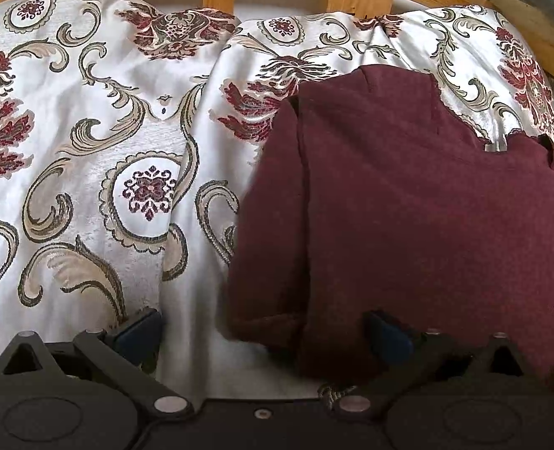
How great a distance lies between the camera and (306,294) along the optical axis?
0.16 metres

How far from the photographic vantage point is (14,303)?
130 mm

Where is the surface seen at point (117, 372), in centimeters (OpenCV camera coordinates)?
(-4.1, 3.8, 6.8)

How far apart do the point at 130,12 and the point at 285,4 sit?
0.784ft

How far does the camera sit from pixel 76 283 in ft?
0.48

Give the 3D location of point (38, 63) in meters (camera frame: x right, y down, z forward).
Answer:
(-0.243, -0.172, 0.224)

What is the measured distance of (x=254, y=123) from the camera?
9.71 inches

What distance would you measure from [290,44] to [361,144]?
20.5 centimetres

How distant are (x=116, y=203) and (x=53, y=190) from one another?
55mm

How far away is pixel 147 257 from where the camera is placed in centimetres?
16.5

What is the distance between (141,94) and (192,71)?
0.06 m

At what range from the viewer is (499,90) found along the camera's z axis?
1.023 ft

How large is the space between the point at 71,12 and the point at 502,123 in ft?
1.75

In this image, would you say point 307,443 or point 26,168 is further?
point 26,168

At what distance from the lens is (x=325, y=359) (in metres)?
0.14

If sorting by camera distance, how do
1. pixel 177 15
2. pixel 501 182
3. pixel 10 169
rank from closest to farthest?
pixel 10 169
pixel 501 182
pixel 177 15

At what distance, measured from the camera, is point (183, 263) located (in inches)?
6.43

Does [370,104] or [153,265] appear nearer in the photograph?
[153,265]

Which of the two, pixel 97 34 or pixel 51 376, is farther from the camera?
pixel 97 34

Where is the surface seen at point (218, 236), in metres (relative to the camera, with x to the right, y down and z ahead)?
(-0.034, 0.007, 0.181)

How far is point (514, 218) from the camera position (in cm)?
20.6

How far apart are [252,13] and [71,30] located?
0.27 metres

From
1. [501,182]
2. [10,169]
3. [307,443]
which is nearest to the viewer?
[307,443]
